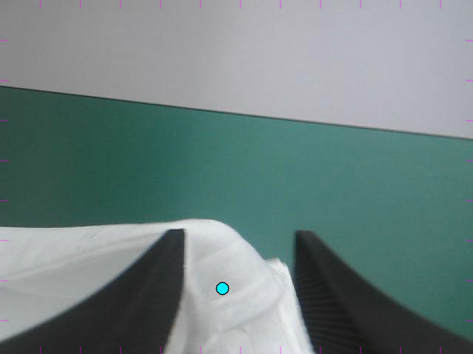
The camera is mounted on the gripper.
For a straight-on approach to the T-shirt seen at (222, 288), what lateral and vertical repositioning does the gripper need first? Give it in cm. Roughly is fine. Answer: 1 centimetre left, 14 centimetres down
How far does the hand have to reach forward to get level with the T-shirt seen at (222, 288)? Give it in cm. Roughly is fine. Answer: 15 centimetres
